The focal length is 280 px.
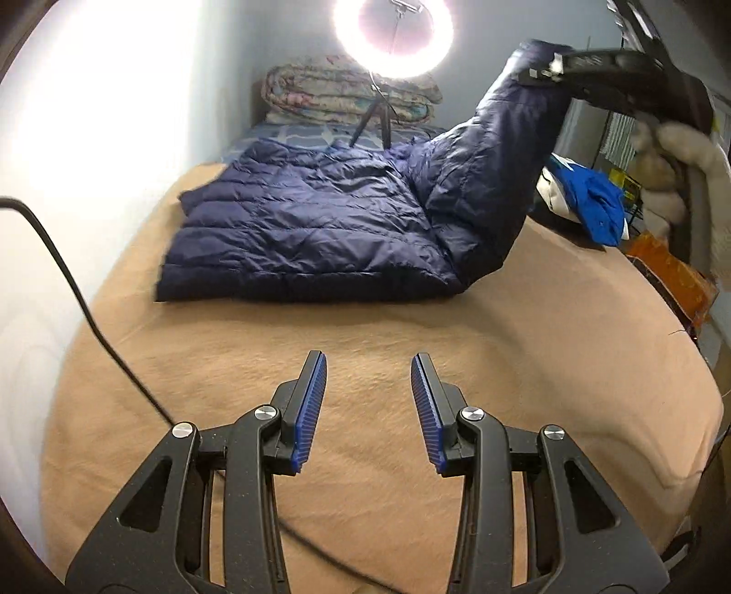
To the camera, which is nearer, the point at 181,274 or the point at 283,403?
the point at 283,403

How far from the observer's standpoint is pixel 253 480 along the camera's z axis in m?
0.05

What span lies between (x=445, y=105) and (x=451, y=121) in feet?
0.37

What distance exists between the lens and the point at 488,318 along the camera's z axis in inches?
9.94

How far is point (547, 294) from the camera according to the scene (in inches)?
11.72

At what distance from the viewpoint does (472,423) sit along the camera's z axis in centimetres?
7.2

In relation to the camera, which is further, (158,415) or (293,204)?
(293,204)

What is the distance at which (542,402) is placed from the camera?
0.19 m

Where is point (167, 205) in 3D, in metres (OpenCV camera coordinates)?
(-0.296, -0.126, 0.331)

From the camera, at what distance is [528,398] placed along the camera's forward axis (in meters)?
0.19

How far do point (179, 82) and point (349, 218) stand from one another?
0.43 m

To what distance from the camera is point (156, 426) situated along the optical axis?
0.436ft

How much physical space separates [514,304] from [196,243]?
32.2 centimetres

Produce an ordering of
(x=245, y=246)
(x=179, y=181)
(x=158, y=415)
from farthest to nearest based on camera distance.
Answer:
(x=179, y=181)
(x=245, y=246)
(x=158, y=415)

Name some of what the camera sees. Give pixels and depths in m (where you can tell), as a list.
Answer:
- tan blanket (411, 343): 0.220 m
- black cable (72, 284)
- ring light (392, 32)

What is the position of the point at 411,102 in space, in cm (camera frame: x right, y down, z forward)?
(18.7, -78.0, 97.4)

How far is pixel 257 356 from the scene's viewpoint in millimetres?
192

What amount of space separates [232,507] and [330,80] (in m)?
1.17
